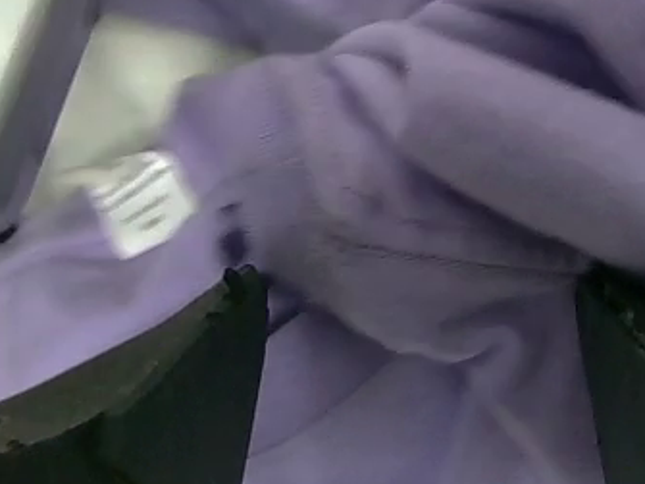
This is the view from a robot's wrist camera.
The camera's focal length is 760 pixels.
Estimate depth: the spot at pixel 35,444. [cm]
7.1 cm
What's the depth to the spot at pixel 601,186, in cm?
11.7 cm
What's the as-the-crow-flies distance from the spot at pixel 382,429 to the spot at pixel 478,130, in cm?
7.2 cm
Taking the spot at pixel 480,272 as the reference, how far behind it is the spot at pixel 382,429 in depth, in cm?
2.6 cm
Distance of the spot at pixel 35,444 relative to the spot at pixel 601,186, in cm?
8.7 cm
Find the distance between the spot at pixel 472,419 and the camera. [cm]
15.6 cm
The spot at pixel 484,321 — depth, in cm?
14.5 cm
